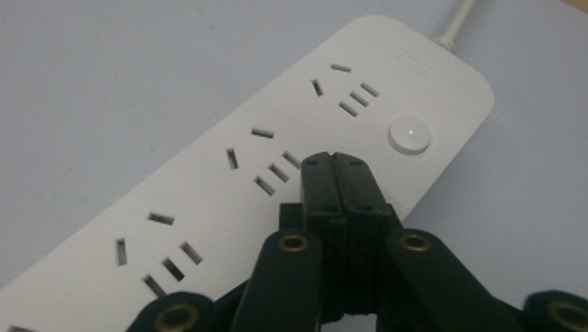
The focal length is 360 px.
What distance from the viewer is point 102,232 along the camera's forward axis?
10.3 cm

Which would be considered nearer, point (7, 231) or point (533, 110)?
point (7, 231)

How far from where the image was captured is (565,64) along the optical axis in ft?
0.63

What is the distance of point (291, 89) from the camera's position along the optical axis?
0.13m

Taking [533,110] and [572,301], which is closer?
[572,301]

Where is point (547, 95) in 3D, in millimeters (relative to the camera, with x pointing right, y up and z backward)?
(126, 35, -180)

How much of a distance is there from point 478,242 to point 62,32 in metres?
0.21

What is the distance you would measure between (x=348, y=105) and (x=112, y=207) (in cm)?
8.4

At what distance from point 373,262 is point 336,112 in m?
0.07

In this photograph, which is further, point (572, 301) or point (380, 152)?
point (380, 152)

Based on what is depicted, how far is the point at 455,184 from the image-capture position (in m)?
0.15

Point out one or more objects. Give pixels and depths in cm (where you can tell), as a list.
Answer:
- cord [471, 4]
- round button [410, 135]: 12.4 cm
- power strip [271, 187]: 11.3 cm

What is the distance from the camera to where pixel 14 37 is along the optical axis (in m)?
0.17

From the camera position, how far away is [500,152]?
0.16 meters

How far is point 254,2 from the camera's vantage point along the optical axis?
19.8 cm

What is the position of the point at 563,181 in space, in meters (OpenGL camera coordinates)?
(0.118, -0.007, -0.159)

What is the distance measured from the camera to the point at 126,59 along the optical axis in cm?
17.3

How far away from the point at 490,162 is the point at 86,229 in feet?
0.52
